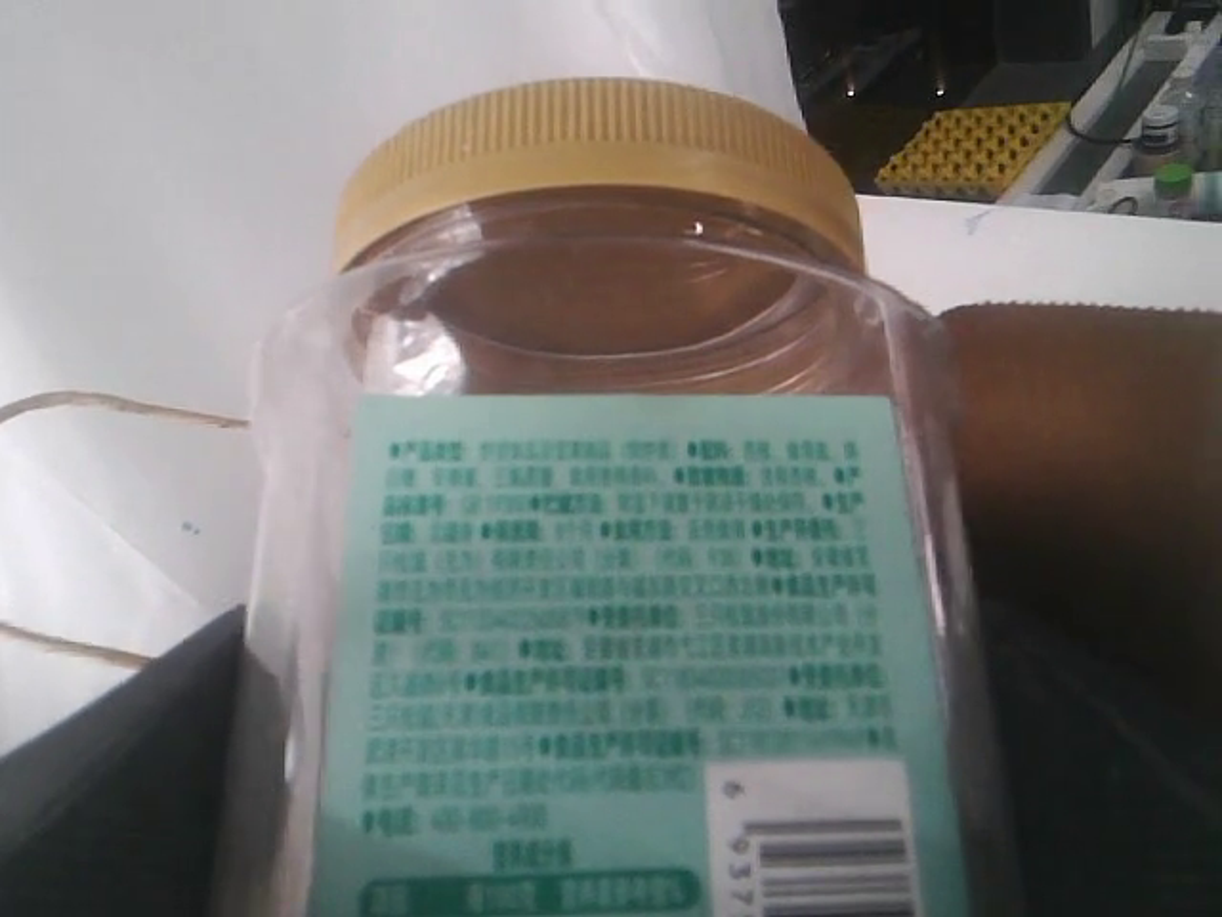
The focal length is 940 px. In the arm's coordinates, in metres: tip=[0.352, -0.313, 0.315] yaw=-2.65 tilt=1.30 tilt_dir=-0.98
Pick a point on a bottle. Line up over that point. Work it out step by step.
Bottle: at (613, 621)
Where the gripper would land: (621, 666)
Gap right in the picture ≈ 0.010 m
Gap up in the picture ≈ -0.024 m, ignoring height (the point only appears above the landing spot because of the viewpoint)
Picture right, in the arm's axes = (cos(yaw), sin(yaw)) = (cos(-2.65), sin(-2.65)) = (-0.882, -0.472)
Picture up, in the arm's axes = (-sin(yaw), cos(yaw)) = (0.472, -0.882)
Move = gap right · picture right + gap up · picture up = 0.010 · (-0.882, -0.472) + (-0.024) · (0.472, -0.882) = (-0.020, 0.016) m
New position = tip + move = (0.352, -0.313) + (-0.020, 0.016) = (0.332, -0.297) m
Distance to move = √((-0.020)² + 0.016²) = 0.026 m
Lined up already (within 0.02 m)? 0.026 ≥ 0.02, so no
